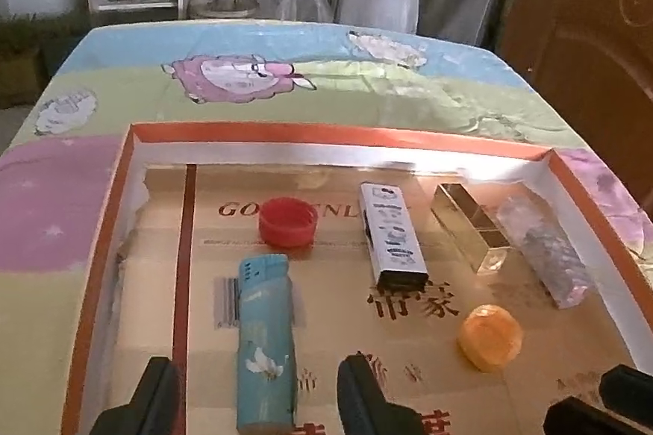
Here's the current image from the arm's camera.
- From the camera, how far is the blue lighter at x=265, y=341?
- 0.181 meters, roughly.
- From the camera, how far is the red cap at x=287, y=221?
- 0.234 meters, roughly.
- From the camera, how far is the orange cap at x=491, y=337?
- 0.190 meters, roughly.
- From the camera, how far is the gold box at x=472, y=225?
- 0.233 meters, roughly.
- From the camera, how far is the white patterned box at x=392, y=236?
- 0.227 meters, roughly.
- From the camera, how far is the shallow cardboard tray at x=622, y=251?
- 0.219 meters, roughly.
